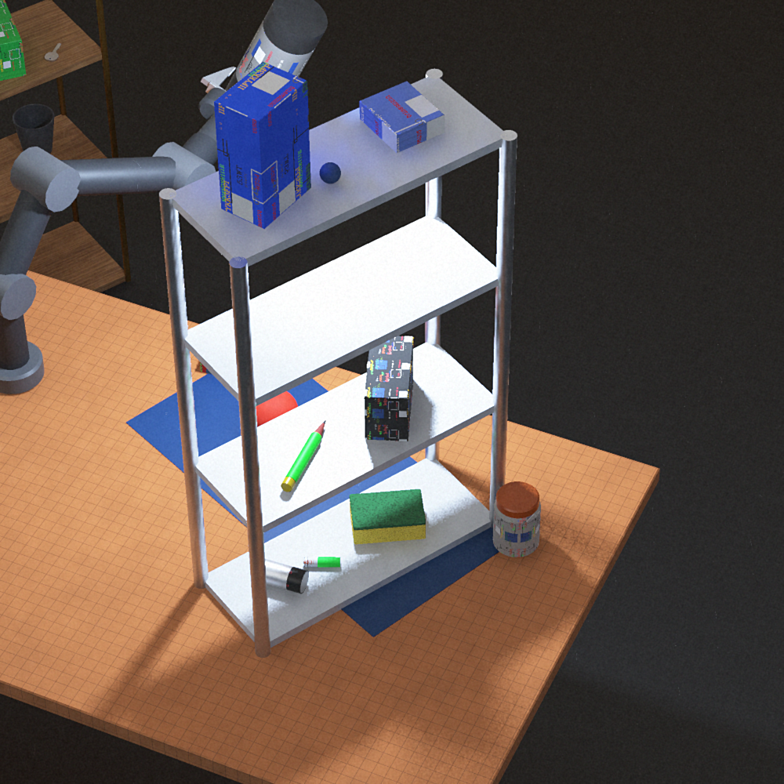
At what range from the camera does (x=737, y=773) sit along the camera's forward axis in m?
4.078

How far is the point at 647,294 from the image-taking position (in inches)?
192.06

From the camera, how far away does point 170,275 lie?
314.7cm

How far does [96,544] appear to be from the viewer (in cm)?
360.5

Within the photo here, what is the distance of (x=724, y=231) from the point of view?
500.5cm

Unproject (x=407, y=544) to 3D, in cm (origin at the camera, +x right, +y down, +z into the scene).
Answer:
(2.1, 21.0, 358.4)

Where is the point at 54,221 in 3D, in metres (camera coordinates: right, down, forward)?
(-0.654, -0.331, 5.040)

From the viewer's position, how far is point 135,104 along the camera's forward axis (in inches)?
208.66

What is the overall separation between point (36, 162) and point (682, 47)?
2120 mm

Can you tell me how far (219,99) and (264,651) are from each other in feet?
2.779

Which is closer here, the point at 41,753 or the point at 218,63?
the point at 41,753

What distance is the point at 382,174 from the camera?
3092 millimetres

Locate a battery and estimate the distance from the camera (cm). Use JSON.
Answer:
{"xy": [322, 561], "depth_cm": 354.5}

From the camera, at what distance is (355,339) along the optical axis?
321.8 centimetres

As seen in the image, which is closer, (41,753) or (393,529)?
(393,529)

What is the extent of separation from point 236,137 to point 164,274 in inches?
78.46

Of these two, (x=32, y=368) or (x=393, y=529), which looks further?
(x=32, y=368)

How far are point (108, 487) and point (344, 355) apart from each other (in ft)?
2.033
